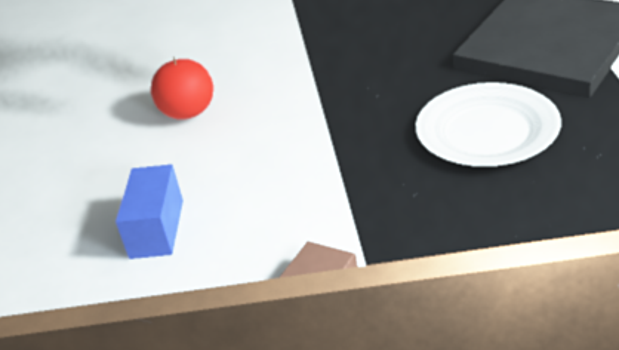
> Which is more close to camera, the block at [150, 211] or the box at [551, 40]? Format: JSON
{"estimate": "block"}
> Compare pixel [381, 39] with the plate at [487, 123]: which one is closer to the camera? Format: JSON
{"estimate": "plate at [487, 123]"}
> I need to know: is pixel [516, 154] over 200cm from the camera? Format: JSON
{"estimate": false}
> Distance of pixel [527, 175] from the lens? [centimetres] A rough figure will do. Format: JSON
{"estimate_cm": 97}
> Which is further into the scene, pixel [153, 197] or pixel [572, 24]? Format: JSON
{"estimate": "pixel [572, 24]"}
